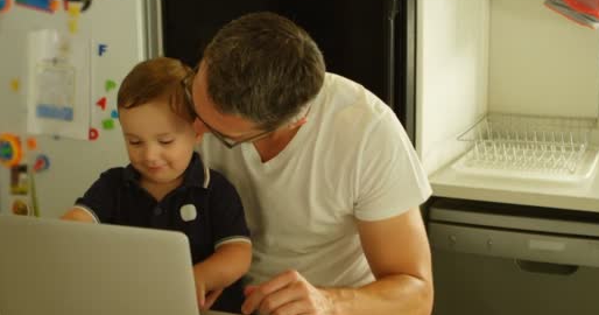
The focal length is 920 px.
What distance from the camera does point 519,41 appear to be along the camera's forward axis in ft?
8.27

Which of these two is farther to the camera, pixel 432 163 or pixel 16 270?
pixel 432 163

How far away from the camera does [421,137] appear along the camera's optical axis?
206cm

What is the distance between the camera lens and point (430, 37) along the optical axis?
6.79 feet

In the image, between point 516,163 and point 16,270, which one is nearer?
point 16,270

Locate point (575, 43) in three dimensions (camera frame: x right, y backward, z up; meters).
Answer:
(0.74, -2.46, 0.31)

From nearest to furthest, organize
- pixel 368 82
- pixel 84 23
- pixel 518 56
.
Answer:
1. pixel 84 23
2. pixel 368 82
3. pixel 518 56

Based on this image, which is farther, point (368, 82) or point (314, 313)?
point (368, 82)

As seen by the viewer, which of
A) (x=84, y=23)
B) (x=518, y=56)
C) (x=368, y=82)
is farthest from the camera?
(x=518, y=56)

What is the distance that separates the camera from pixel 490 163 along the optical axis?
2.24 meters

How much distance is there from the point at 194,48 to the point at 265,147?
638 mm

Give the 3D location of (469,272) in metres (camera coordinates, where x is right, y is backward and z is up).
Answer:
(0.40, -2.16, -0.27)

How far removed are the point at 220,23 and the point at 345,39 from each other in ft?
1.00

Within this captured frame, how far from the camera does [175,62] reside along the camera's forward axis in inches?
53.2

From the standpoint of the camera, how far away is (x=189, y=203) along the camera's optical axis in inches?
54.1

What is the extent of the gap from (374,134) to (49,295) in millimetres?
607

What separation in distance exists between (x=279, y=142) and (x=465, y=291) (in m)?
0.85

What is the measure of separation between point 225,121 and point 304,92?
12 cm

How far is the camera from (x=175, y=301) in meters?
1.05

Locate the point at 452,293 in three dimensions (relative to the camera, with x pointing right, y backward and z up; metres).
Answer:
(0.37, -2.19, -0.32)

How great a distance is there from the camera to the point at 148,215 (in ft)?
4.41

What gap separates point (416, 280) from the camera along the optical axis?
1.48m

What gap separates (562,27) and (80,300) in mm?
1757
